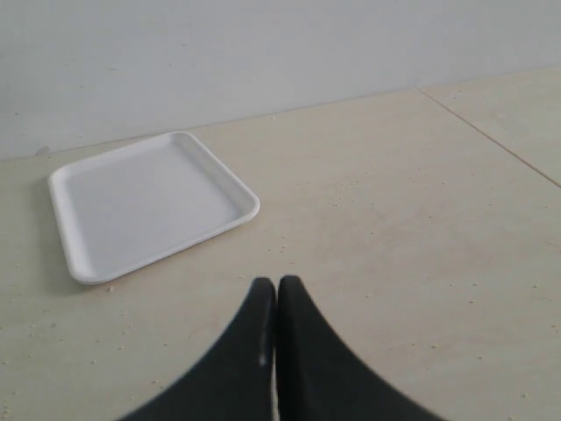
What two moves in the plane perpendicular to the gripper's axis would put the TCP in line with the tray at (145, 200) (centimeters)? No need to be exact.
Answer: Shift 15 centimeters to the left and 12 centimeters down.
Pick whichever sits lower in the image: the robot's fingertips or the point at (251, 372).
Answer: In the image, the point at (251, 372) appears lower than the robot's fingertips.
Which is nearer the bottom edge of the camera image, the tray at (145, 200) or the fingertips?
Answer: The fingertips are nearer the bottom of the camera image than the tray at (145, 200).
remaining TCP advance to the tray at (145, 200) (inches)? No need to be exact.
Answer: Around 15 inches forward.
